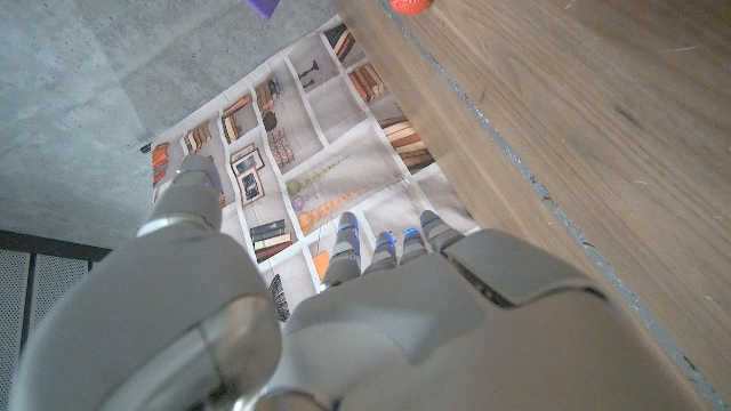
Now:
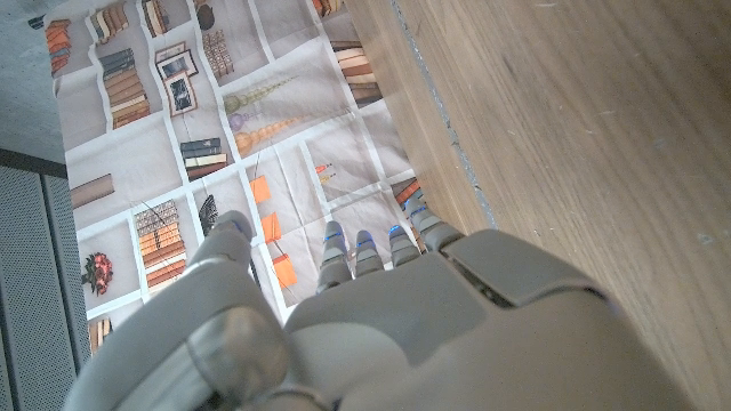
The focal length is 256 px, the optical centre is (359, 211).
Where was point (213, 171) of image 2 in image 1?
[278, 251]
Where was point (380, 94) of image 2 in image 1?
[432, 158]
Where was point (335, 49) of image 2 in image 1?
[382, 126]
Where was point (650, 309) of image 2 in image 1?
out of view
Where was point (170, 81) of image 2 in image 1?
[242, 176]
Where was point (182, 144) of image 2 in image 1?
[251, 229]
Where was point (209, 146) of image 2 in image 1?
[275, 228]
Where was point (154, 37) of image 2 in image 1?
[230, 143]
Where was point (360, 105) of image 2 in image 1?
[413, 171]
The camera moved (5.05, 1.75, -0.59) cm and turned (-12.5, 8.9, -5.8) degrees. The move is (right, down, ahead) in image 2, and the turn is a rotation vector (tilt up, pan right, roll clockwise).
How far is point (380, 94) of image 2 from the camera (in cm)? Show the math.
Same point in image 1: (432, 158)
Lens distortion: small, but non-square pixels can throw off triangulation
Depth by eye: about 62.6 cm
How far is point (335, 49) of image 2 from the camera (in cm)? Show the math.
Same point in image 1: (382, 126)
Lens distortion: small, but non-square pixels can throw off triangulation
Depth by eye: about 64.9 cm
